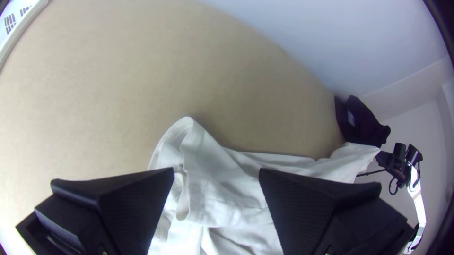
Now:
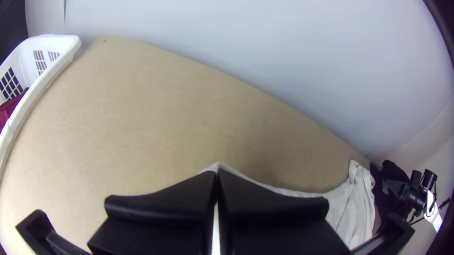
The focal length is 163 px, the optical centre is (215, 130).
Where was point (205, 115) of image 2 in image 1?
[170, 22]
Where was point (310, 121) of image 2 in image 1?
[270, 41]
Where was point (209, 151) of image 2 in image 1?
[174, 46]
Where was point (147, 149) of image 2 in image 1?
[119, 46]
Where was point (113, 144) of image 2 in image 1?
[89, 47]
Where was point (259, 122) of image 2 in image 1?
[219, 31]
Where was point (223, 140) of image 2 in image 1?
[186, 39]
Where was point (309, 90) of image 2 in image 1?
[269, 19]
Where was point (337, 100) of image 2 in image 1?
[298, 31]
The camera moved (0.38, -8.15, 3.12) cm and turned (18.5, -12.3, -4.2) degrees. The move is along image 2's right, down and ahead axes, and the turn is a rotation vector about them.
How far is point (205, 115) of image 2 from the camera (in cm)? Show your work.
Match in image 1: (170, 22)
Lens distortion: too large to triangulate
Depth ≈ 25.2 cm
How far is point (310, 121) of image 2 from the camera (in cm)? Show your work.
Match in image 1: (270, 41)
Lens distortion: too large to triangulate
Depth ≈ 37.7 cm
